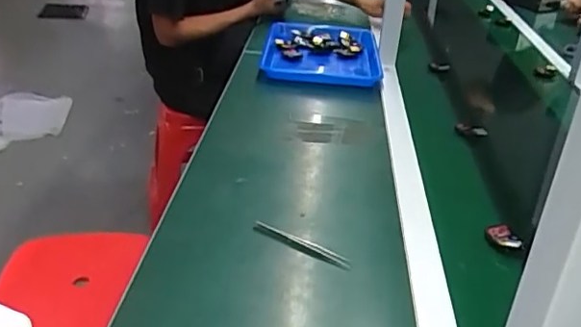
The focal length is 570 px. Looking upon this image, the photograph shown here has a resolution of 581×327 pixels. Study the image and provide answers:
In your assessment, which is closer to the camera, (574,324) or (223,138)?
(574,324)

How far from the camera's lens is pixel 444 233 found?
73.6 centimetres

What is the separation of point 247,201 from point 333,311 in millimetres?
211

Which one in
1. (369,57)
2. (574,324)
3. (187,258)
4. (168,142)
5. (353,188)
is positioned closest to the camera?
(574,324)

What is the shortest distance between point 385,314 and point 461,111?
2.646 ft

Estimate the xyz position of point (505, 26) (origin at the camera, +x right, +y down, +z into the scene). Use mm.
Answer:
(617, -393, 1577)

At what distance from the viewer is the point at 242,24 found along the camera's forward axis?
1443 millimetres

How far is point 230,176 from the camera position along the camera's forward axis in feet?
2.55

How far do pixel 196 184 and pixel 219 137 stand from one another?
0.12 m

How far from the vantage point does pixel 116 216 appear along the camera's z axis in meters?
2.19

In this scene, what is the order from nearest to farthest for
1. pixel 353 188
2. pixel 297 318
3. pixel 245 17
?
pixel 297 318
pixel 353 188
pixel 245 17

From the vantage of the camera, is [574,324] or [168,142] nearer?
[574,324]

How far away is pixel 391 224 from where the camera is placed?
2.385ft

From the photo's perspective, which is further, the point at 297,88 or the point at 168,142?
the point at 168,142

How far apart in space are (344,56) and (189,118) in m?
0.56

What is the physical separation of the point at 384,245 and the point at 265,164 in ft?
0.71

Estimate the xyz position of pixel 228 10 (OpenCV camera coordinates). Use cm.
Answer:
(-14.6, -36.3, 134.1)

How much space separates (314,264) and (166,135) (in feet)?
3.72

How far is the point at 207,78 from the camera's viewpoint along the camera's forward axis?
1.43 meters

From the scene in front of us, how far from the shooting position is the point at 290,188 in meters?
0.78

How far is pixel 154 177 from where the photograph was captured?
177.0 centimetres

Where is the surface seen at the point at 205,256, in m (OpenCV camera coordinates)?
(-0.094, 0.102, 0.643)

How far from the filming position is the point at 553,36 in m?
1.80
